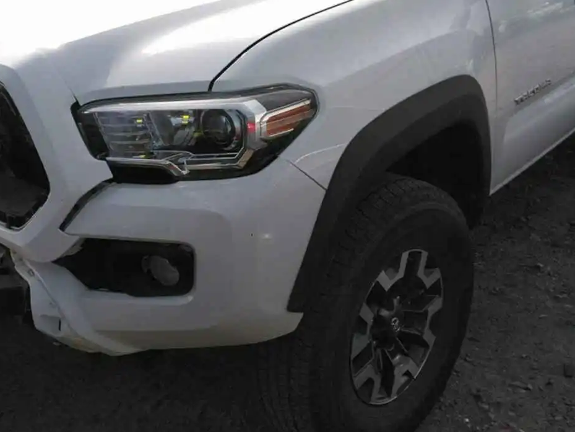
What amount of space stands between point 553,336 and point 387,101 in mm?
1505

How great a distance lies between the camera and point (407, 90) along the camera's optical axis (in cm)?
246

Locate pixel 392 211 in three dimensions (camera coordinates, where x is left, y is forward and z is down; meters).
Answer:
(-0.28, 2.42, -0.02)

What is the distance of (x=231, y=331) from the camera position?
2142mm

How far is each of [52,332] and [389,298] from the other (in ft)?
3.16

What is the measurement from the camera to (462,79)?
272 centimetres

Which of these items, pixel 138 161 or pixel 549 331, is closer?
pixel 138 161

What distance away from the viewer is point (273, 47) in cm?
213

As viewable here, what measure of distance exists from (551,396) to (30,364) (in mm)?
1809

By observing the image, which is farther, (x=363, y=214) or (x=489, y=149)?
(x=489, y=149)

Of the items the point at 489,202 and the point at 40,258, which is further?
the point at 489,202

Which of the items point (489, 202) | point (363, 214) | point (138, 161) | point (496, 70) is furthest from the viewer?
point (489, 202)

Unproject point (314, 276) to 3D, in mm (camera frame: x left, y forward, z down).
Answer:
(-66, 2212, 149)

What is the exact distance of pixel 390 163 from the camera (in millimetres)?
2411

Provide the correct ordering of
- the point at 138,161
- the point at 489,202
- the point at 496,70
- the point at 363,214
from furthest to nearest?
the point at 489,202 → the point at 496,70 → the point at 363,214 → the point at 138,161

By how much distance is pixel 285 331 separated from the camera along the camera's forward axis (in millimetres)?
2205

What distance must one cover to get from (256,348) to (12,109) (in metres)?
0.89

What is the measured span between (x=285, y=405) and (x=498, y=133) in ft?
4.27

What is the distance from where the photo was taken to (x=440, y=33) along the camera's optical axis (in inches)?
104

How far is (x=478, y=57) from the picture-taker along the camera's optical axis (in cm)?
283

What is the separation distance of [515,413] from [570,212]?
1.83 m

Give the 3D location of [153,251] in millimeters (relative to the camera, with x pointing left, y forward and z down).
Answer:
(317, 2072, 82)

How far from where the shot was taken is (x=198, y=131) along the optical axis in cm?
203
